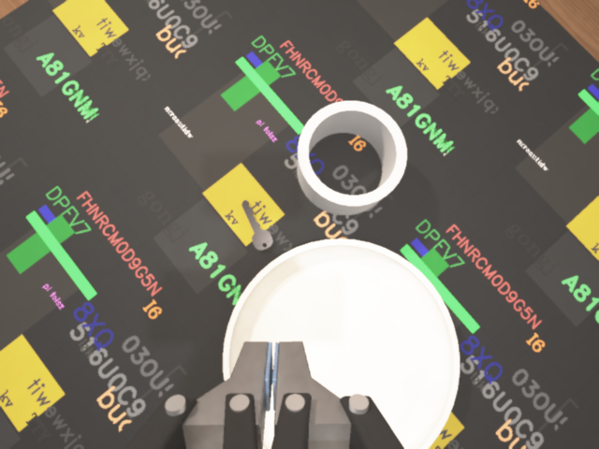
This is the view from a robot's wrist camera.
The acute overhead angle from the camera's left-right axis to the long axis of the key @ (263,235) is 65°.
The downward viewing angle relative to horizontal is 82°.
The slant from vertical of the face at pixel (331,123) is 0°.
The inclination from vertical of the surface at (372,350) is 90°.
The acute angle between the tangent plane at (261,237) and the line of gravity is 90°.
